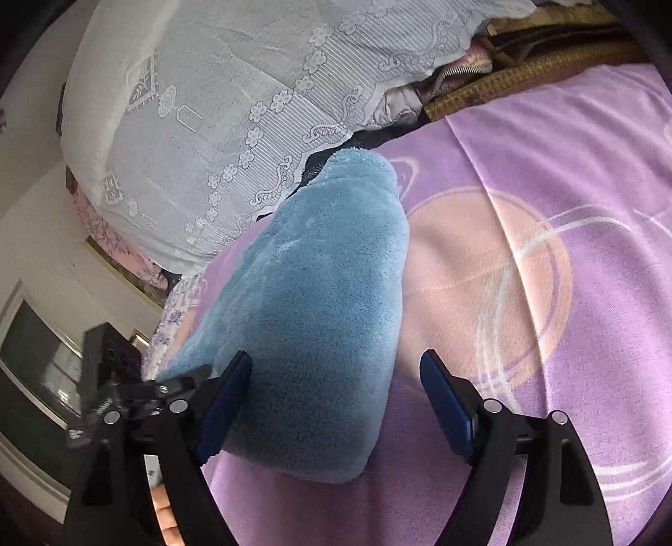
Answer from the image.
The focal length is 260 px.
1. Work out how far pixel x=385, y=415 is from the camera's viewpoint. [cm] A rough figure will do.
I'd say 12 centimetres.
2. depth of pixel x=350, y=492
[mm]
About 102 millimetres from the camera.
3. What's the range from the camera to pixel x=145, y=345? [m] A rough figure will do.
Around 1.29 metres.
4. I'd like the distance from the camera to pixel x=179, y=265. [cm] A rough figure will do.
Roughly 91 centimetres from the viewpoint.
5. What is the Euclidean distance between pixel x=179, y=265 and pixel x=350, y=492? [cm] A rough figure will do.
I'd say 105 centimetres.
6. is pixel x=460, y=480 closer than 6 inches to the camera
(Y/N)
Y
